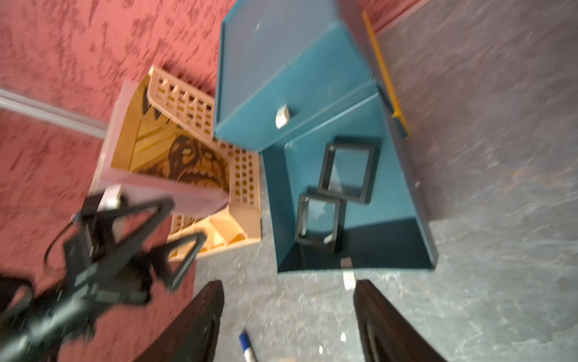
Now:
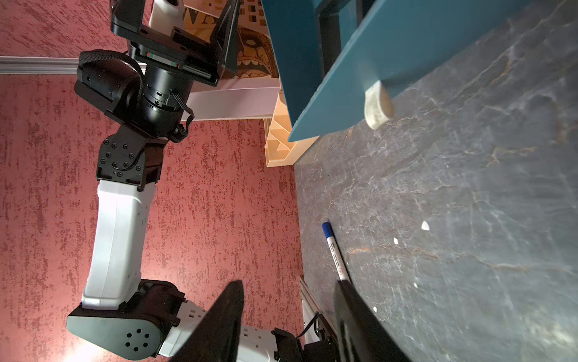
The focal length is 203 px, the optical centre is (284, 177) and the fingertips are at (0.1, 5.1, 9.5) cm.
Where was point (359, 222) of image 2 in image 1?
[285, 333]
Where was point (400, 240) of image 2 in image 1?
[324, 348]
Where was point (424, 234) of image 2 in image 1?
[342, 344]
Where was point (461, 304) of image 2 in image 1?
out of view
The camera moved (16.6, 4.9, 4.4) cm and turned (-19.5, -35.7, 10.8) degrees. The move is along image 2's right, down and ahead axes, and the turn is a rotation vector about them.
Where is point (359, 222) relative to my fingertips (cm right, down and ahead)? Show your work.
In image 1: (285, 333)
Lens distortion: small
Corrected for the turn = (285, 333) rotated by (19.5, 35.7, -10.8) degrees = (444, 251)
Disparity in x = 444 - 359 = 85 px
Pixels from centre = 444 - 284 = 160 px
Depth = (focal length * move right - pixels from centre * move ahead) / disparity = (203 * 16.6 - 160 * 4.4) / 85 = (3369.8 - 704) / 85 = 2665.8 / 85 = 31.4 cm
Right of the camera ≈ 11.6 cm
Down from the camera ≈ 6.6 cm
Offset = (right, down, depth) - fingertips = (11.6, 6.6, 31.4) - (0.1, 5.1, 9.5) = (11.5, 1.5, 21.9) cm
If I closed now, would that point be between the fingertips? no
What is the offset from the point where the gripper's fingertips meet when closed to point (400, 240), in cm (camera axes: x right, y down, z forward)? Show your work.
In image 1: (324, 348)
Lens distortion: small
Corrected for the turn = (324, 348) rotated by (19.5, 35.7, -10.8) degrees = (504, 272)
Disparity in x = 504 - 400 = 104 px
Pixels from centre = 504 - 284 = 220 px
Depth = (focal length * move right - pixels from centre * move ahead) / disparity = (203 * 16.6 - 220 * 4.4) / 104 = (3369.8 - 968) / 104 = 2401.8 / 104 = 23.1 cm
Right of the camera ≈ 13.3 cm
Down from the camera ≈ 6.7 cm
Offset = (right, down, depth) - fingertips = (13.3, 6.7, 23.1) - (0.1, 5.1, 9.5) = (13.2, 1.6, 13.6) cm
If I closed now, would that point be between the fingertips? no
